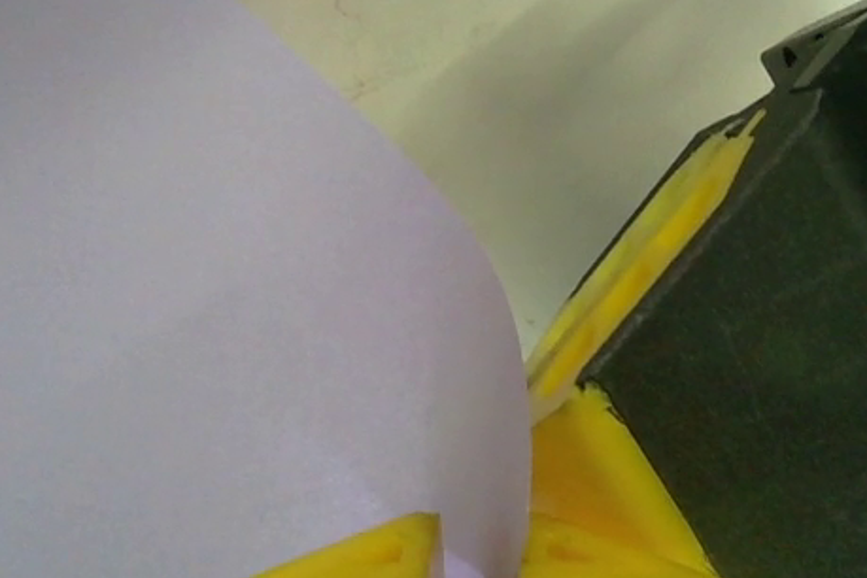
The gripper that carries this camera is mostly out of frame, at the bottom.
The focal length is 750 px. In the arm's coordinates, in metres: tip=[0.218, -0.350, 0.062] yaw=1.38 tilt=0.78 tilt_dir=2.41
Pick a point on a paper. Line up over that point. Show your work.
Paper: at (186, 340)
Spot straight below the gripper: (357, 513)
Error right in the image: about -0.031 m
Error up in the image: about 0.030 m
Image right, in the arm's axes = (cos(yaw), sin(yaw)) = (cos(1.38), sin(1.38)) = (0.190, 0.982)
Image up, in the arm's axes = (-sin(yaw), cos(yaw)) = (-0.982, 0.190)
Move = error right * image right + error up * image up = -0.031 * (0.190, 0.982) + 0.030 * (-0.982, 0.190) = (-0.035, -0.025) m
New position = tip + move = (0.218, -0.350) + (-0.035, -0.025) = (0.183, -0.375) m
Distance to move = sqrt((-0.035)^2 + (-0.025)^2) = 0.043 m
Lined up already (within 0.02 m)? 0.043 >= 0.02, so no
